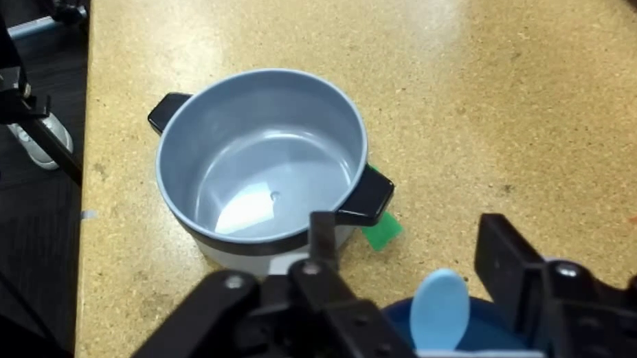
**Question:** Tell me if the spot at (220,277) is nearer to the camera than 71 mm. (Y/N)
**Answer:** N

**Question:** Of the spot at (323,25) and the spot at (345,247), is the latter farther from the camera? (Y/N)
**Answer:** N

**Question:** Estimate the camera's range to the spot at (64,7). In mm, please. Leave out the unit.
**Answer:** 1465

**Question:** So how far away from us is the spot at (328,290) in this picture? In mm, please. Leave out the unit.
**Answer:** 114

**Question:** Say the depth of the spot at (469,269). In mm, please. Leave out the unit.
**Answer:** 303

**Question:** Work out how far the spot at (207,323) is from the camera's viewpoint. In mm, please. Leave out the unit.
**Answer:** 101

